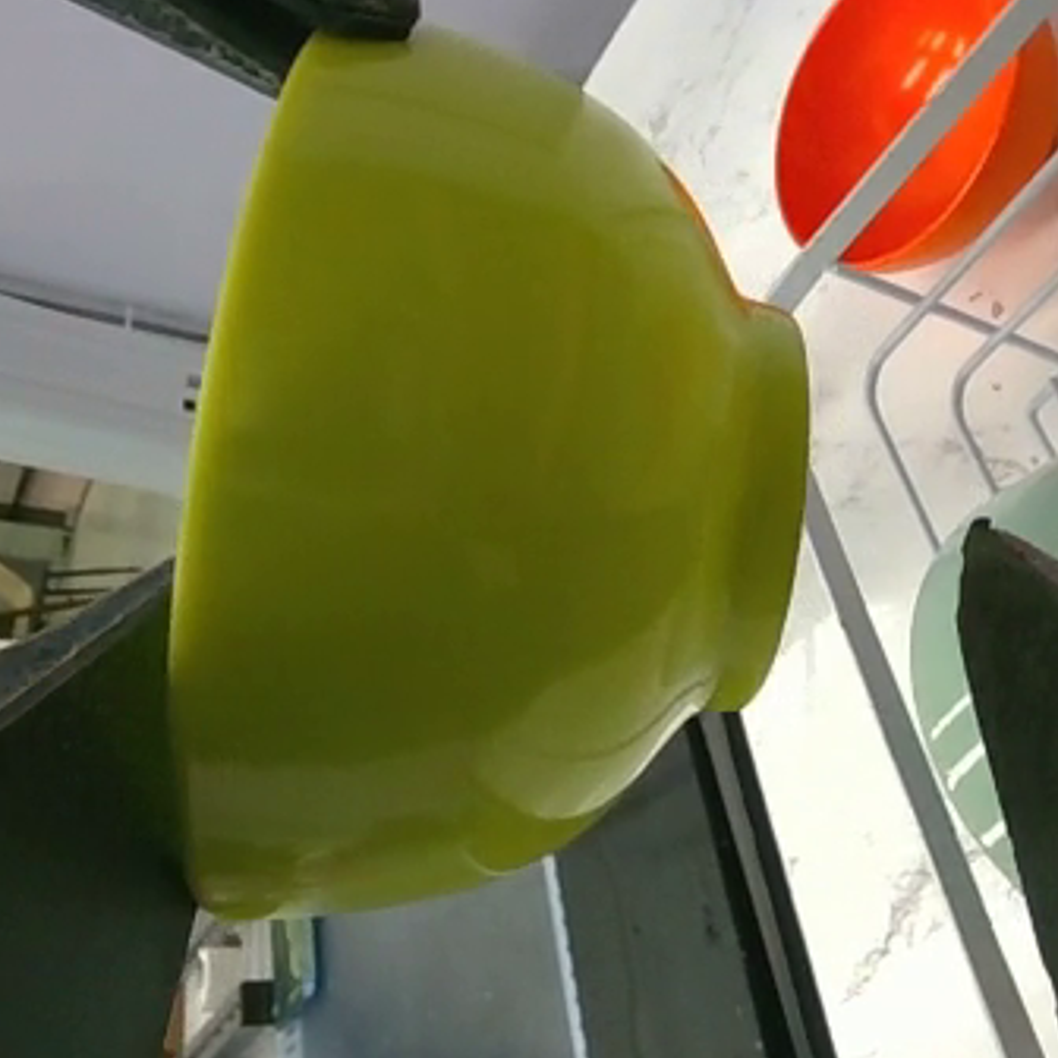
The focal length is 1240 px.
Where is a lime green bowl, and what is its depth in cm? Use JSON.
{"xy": [492, 511], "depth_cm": 11.2}
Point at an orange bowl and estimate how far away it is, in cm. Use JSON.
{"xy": [914, 14], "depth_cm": 41.7}
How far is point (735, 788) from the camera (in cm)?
48.4
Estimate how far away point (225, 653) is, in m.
0.106
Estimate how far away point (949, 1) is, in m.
0.403
